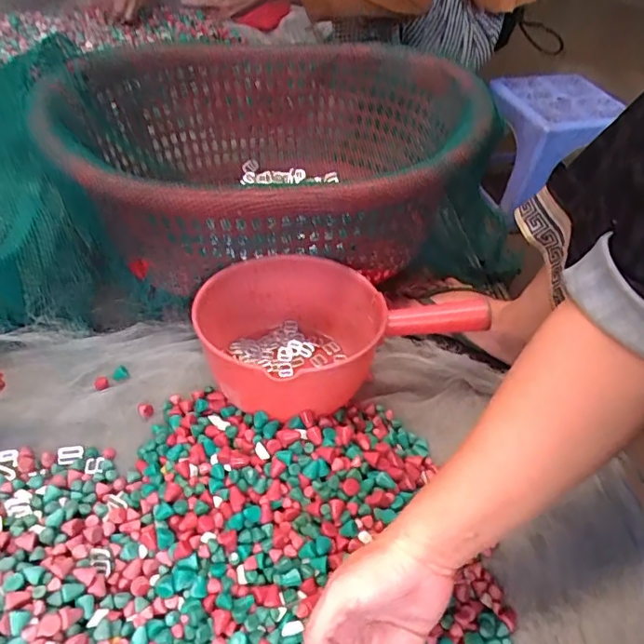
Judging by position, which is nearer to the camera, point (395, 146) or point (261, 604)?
point (261, 604)

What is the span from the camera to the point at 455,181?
1.882 feet

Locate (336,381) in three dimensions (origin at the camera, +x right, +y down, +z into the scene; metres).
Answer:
(0.014, 0.056, 0.497)

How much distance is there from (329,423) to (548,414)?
0.770 ft

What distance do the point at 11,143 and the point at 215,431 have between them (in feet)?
1.47

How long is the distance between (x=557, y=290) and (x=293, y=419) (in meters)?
0.27

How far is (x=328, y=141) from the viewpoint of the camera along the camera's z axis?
0.83m

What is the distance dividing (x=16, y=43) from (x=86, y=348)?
753mm

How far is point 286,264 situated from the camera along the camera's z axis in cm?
59.4

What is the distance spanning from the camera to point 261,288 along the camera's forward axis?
1.989ft

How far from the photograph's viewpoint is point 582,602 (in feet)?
1.44

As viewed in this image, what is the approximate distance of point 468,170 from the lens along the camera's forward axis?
1.902 ft

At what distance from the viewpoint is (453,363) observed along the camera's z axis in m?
0.59

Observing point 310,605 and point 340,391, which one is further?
point 340,391

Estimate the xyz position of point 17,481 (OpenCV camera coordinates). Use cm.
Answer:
(-27.8, 14.6, 48.3)

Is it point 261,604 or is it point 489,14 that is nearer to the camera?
point 261,604

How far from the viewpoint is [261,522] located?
464 mm

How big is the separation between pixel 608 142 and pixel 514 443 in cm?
22.9

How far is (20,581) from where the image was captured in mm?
397

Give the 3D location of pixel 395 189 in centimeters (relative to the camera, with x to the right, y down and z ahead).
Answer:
(7.5, -13.4, 53.2)

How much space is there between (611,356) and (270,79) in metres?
0.58

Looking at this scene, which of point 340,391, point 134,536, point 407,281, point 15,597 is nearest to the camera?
point 15,597

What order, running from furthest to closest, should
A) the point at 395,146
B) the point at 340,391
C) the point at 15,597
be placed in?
the point at 395,146 > the point at 340,391 > the point at 15,597
